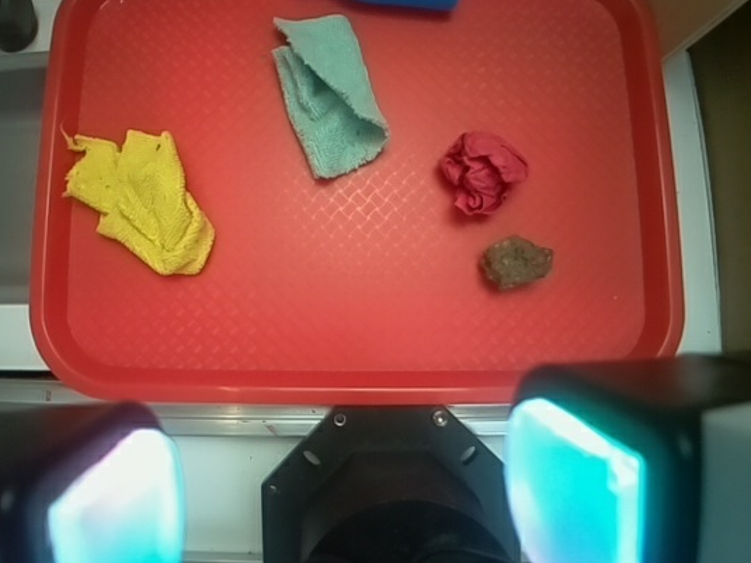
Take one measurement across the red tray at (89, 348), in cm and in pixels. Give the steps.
Real size ≈ 40.9 cm
Edge pixels: (38, 174), (671, 174)
Size in pixels = 671 - 38 = 633 px
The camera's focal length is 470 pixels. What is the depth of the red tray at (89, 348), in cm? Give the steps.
Depth = focal length * real size / size in pixels = 470 * 40.9 / 633 = 30.4 cm
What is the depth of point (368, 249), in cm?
29.4
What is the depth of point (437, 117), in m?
0.30
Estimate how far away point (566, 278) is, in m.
0.29
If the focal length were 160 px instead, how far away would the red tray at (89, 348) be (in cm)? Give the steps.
Depth = focal length * real size / size in pixels = 160 * 40.9 / 633 = 10.3 cm
